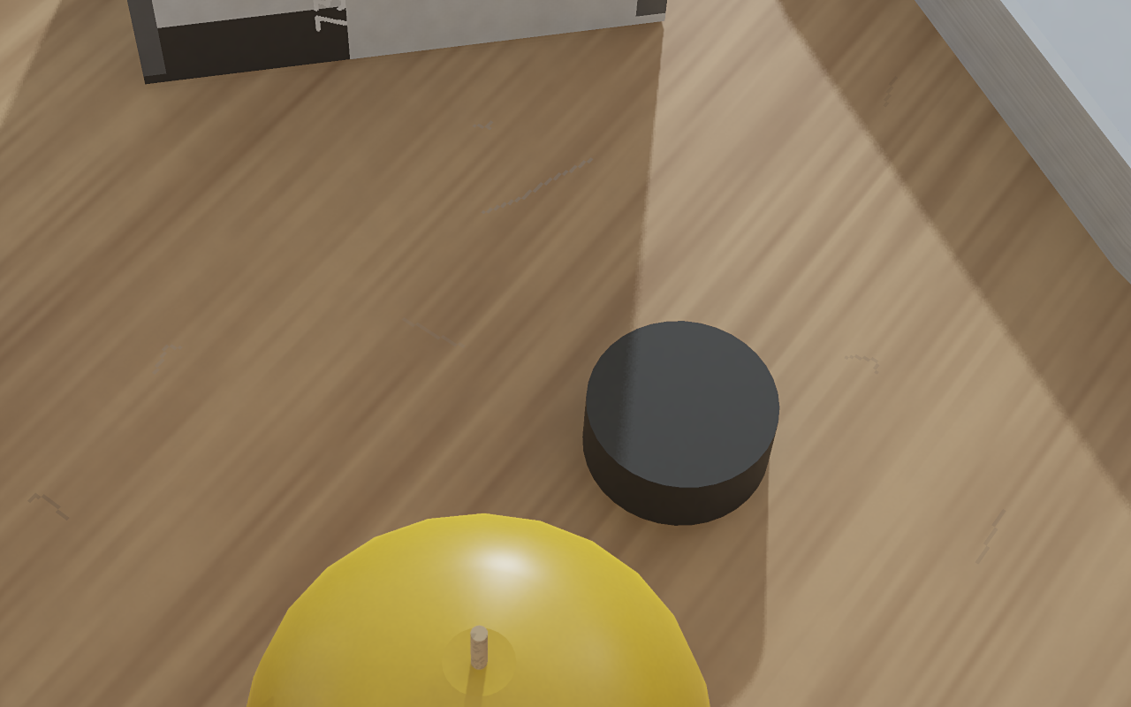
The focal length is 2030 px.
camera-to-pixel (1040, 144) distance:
443 mm
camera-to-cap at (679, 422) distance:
390 mm
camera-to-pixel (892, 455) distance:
406 mm
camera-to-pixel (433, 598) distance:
310 mm
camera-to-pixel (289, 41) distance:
446 mm
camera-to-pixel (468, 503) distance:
397 mm
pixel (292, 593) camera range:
385 mm
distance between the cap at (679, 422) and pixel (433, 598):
94 mm
